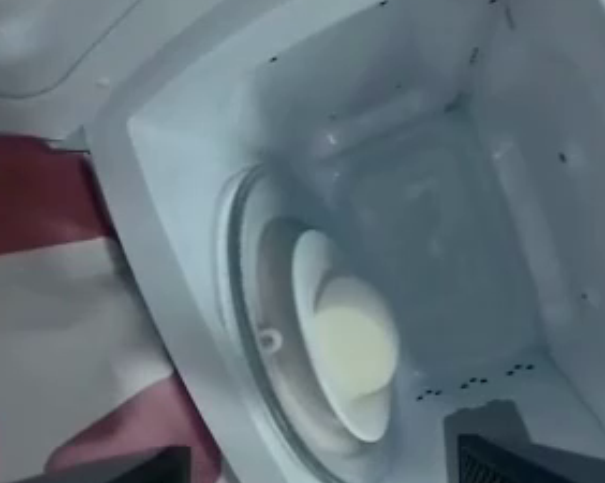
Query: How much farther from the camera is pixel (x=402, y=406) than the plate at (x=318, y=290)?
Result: 4.0 inches.
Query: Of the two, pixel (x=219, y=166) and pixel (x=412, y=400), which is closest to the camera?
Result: Pixel (x=219, y=166).
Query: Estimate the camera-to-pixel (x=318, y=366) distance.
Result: 6.4 inches.
